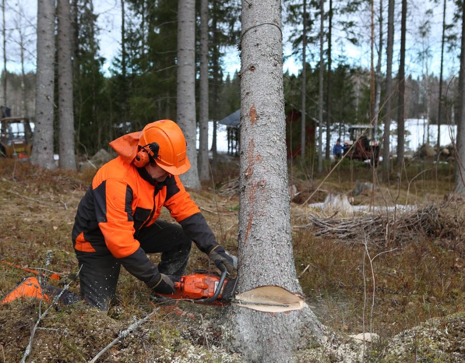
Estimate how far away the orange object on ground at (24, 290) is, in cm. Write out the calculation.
Opposite edges: (0, 301), (49, 297)
True span ≈ 37.2 cm
Span in the image = sqrt((49 - 0)^2 + (301 - 297)^2) = 49 px
Focal length ≈ 390 px
Distance = focal length * true span / span in the image = 390 * 37.2 / 49 = 296.1 cm
